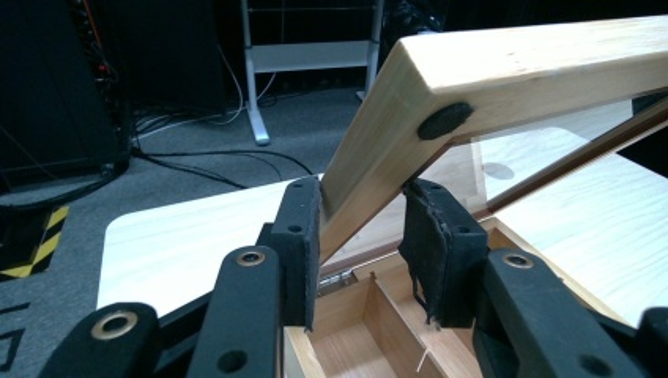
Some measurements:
Estimate the camera's range to the spot at pixel x=298, y=191. No need to be exact. Spell it out.
=> ten centimetres
Estimate the camera's range to the spot at pixel x=170, y=170. No need to be exact. Spell it out.
=> one hundred fifty-six centimetres
Estimate the camera's range to the spot at pixel x=246, y=112. No need to be exact. Spell it out.
=> two hundred eight centimetres
Estimate the camera's range to the spot at pixel x=21, y=167. No need to be exact. Spell it out.
=> one hundred thirty-three centimetres
